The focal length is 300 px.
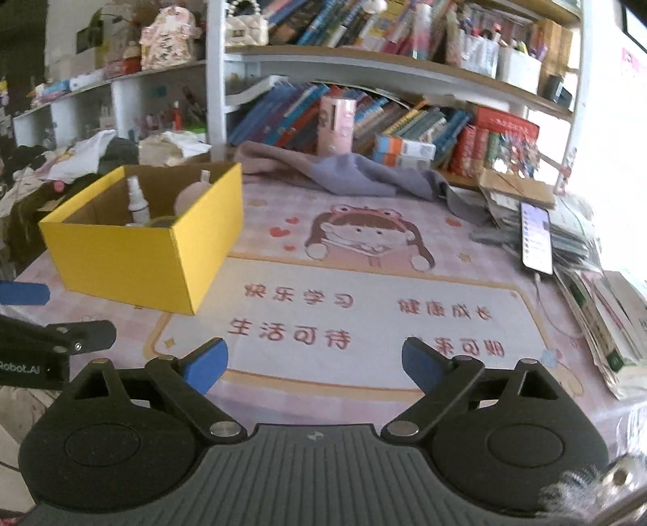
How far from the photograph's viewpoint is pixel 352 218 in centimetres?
56.2

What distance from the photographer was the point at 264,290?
1.260ft

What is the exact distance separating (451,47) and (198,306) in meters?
0.754

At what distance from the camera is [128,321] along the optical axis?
31.8 centimetres

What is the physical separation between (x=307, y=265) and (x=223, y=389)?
8.67 inches

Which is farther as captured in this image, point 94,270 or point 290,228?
point 290,228

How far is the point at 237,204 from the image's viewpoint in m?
0.455

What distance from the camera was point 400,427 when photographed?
0.186 ft

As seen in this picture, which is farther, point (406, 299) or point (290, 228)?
point (290, 228)

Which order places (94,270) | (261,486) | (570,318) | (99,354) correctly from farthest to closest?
1. (570,318)
2. (94,270)
3. (99,354)
4. (261,486)

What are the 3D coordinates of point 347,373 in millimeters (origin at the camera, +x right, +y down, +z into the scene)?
(34, 104, 291)

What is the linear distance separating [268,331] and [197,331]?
0.082 m

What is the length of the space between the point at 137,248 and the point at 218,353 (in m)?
0.224

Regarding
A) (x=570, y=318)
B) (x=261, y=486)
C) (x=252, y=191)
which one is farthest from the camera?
(x=252, y=191)

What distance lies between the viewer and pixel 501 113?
0.634 metres

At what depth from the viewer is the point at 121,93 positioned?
0.723m

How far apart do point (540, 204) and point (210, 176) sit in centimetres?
63.9

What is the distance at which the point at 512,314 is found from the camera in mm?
368

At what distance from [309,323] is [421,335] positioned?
0.132 m

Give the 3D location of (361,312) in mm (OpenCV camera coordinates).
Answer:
(58, 52, 361)

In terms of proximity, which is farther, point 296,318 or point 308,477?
point 296,318

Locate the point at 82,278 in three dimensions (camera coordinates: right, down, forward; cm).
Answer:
(-31.6, 1.2, 32.4)

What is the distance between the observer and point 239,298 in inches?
14.49
